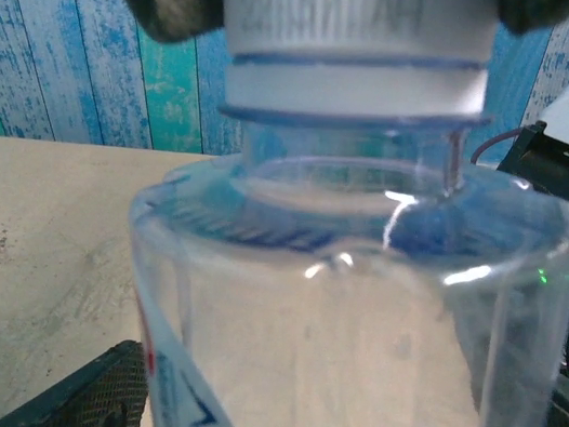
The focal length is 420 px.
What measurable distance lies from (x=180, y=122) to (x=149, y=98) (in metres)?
0.055

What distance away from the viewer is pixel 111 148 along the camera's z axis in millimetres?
615

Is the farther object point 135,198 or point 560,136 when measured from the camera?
point 135,198

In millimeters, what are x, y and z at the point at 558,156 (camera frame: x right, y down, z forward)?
(208, -43, 307)

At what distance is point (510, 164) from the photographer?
32.9 centimetres

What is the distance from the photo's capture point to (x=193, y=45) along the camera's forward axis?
1.963 feet

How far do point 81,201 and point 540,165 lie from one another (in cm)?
46.3

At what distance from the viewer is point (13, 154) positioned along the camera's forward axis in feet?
1.910

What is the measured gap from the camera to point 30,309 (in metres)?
0.346

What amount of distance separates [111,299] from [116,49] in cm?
40.9

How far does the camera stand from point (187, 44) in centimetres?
59.9

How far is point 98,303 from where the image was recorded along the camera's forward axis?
0.357 metres

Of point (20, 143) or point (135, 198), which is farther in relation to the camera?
point (20, 143)

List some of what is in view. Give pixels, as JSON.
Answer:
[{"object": "bottle", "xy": [359, 321]}]

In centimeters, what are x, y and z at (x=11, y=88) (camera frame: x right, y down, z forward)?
(-41.5, -19.1, 66.0)

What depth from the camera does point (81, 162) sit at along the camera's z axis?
57.3cm

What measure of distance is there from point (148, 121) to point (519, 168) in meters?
0.535
